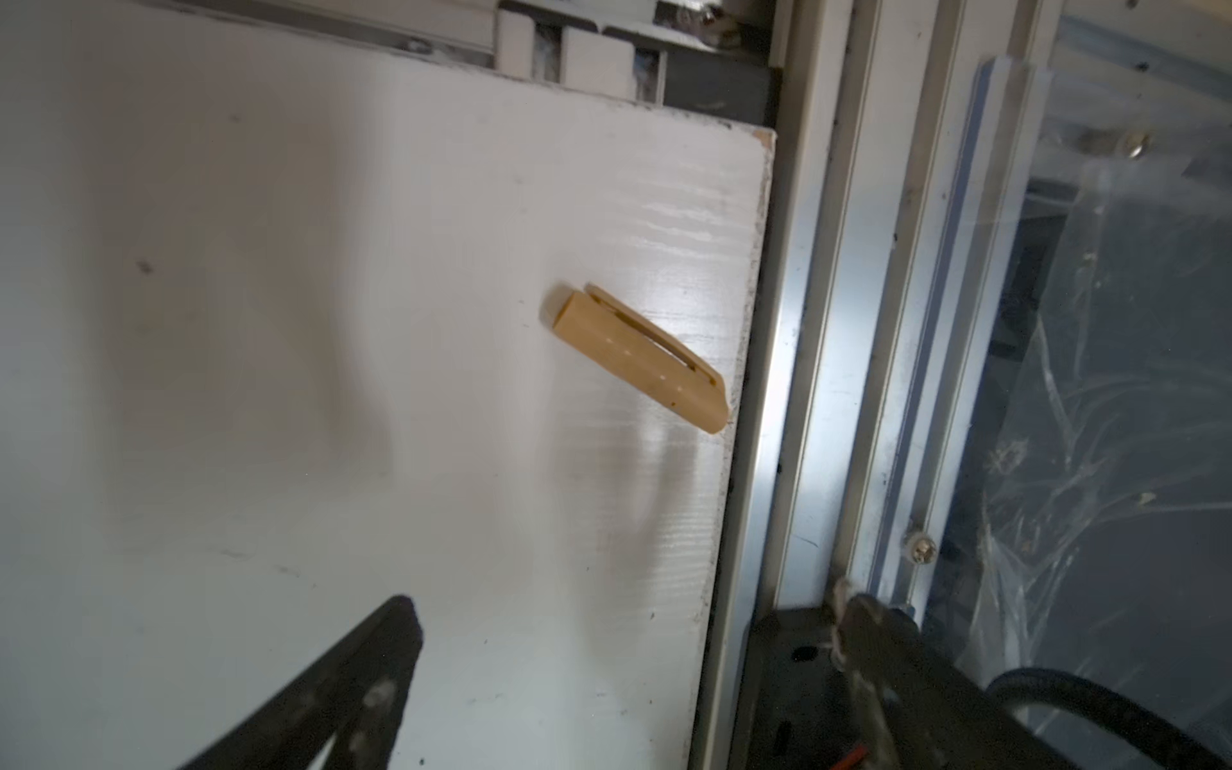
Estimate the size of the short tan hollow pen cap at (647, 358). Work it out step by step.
Actual size ≈ 5.7 cm
Opposite edges: (564, 303), (729, 413)
Size in the image = √((729 − 564)² + (413 − 303)²) = 198 px
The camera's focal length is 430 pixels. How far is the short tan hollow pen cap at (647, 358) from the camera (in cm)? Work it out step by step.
Depth = focal length × actual size / size in the image = 430 × 5.7 / 198 = 12.4 cm
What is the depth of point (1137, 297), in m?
0.171
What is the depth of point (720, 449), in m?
0.145
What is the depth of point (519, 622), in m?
0.141
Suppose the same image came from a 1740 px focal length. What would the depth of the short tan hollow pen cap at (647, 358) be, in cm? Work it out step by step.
Depth = focal length × actual size / size in the image = 1740 × 5.7 / 198 = 50.1 cm
